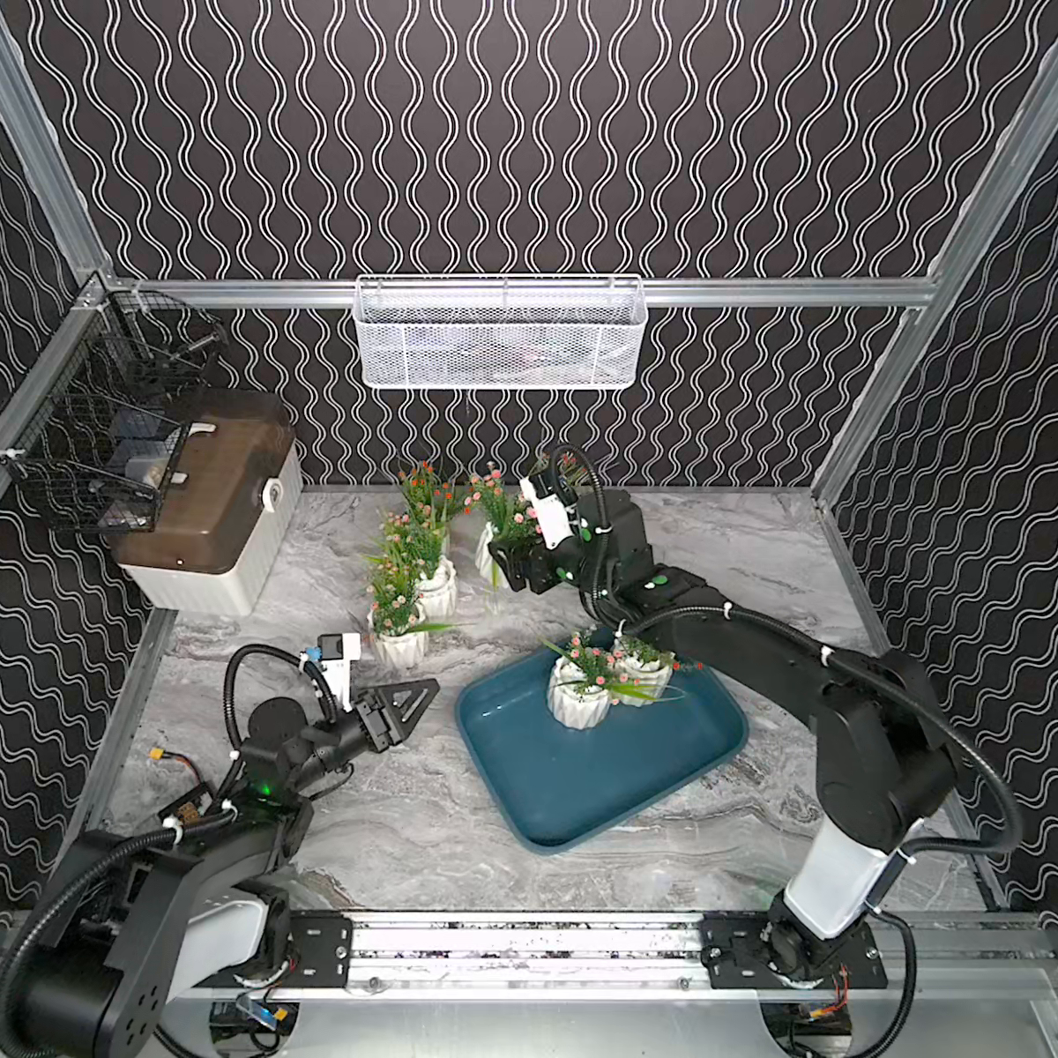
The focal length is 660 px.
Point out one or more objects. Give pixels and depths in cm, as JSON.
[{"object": "brown storage box lid", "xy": [224, 472], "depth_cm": 96.9}]
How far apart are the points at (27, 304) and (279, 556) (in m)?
0.489
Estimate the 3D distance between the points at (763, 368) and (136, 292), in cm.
95.6
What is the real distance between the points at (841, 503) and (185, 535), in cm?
114.6
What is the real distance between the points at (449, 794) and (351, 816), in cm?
13.0
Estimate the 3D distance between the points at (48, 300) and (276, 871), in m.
0.767
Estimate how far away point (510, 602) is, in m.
1.078
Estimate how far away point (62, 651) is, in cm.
86.5
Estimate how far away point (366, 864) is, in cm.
82.4
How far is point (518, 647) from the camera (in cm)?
102.1
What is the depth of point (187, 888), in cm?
45.5
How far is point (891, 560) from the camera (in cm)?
107.4
